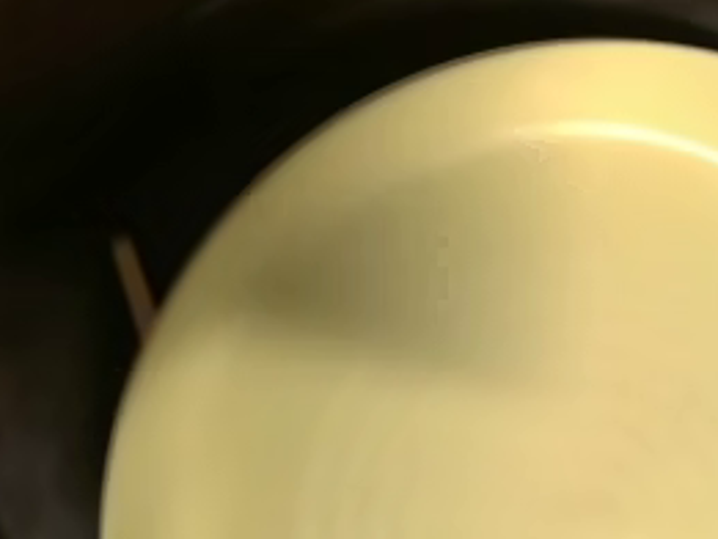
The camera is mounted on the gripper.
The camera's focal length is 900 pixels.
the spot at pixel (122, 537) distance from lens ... 165mm
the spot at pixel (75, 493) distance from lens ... 180mm
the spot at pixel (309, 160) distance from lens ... 172mm
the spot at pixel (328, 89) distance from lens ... 190mm
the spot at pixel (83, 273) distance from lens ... 183mm
